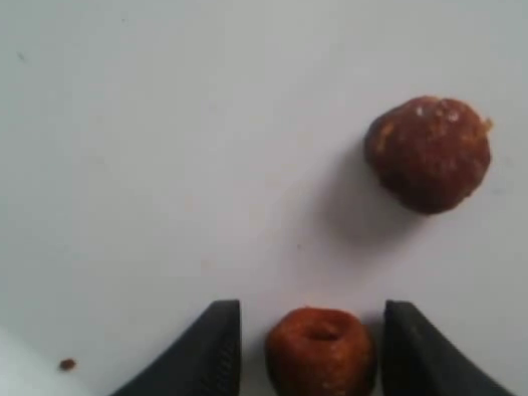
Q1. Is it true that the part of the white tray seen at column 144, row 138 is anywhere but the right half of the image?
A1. Yes.

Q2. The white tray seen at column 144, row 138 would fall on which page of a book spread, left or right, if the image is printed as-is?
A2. Left.

